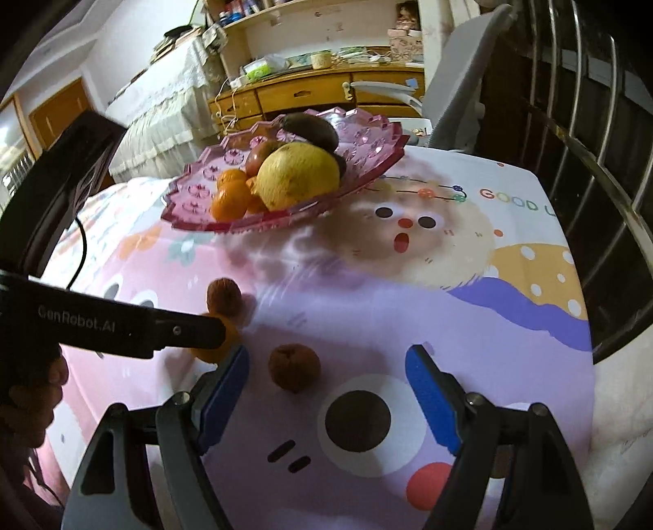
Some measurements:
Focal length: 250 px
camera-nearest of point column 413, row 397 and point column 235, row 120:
point column 413, row 397
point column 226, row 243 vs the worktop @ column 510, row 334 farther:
point column 226, row 243
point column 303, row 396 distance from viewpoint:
15 cm
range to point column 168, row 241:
29 cm
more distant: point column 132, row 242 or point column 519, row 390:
point column 132, row 242
